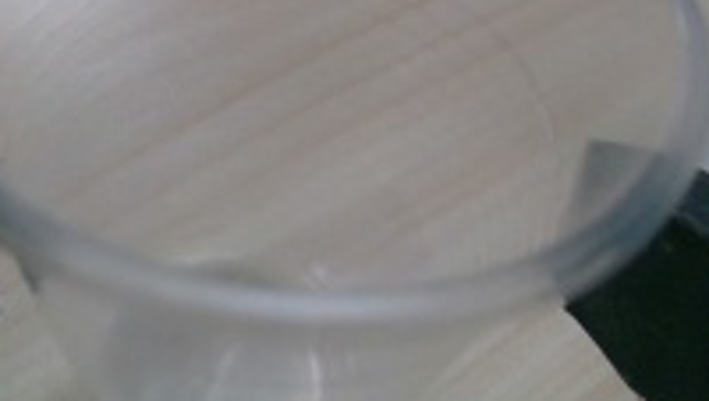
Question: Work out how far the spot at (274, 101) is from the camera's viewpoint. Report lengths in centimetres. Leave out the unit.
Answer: 17.0

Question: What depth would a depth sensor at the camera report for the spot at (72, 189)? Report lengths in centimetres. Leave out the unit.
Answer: 14.6

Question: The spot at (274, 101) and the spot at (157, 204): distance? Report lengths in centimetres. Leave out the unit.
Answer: 3.5

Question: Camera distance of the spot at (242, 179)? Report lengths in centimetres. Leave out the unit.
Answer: 16.6

